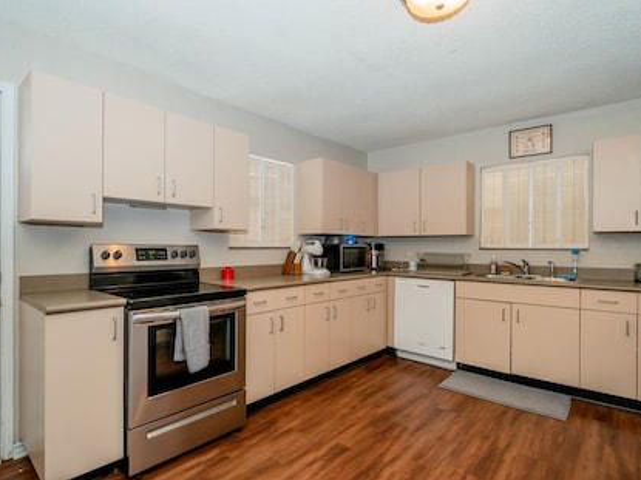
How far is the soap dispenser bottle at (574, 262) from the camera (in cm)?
340.0
